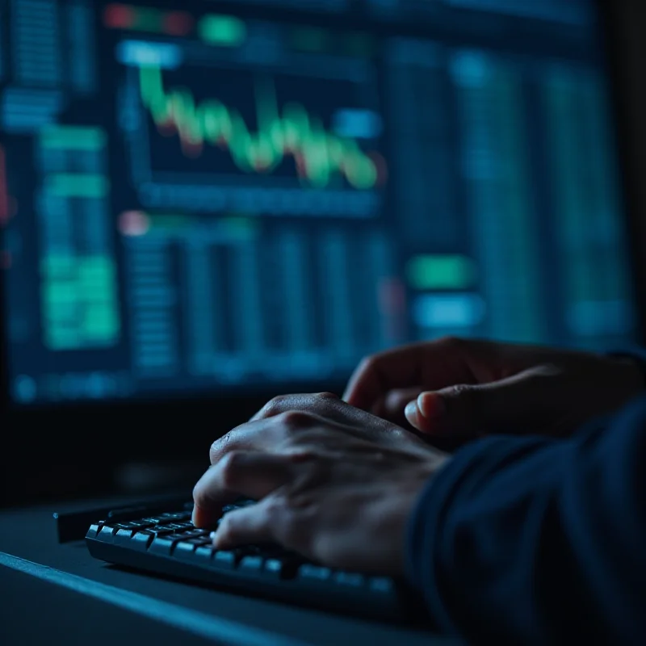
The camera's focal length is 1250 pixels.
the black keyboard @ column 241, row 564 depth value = 0.739 metres.
